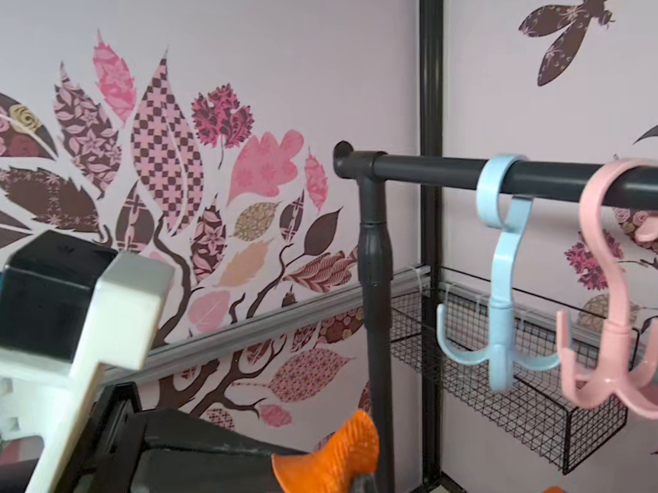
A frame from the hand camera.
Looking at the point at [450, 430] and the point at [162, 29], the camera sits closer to the point at [162, 29].
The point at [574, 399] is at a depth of 21.3 cm.
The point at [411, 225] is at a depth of 80.6 cm.
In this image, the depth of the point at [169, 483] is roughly 15.9 cm.
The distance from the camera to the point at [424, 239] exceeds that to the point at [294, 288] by 11.3 cm.
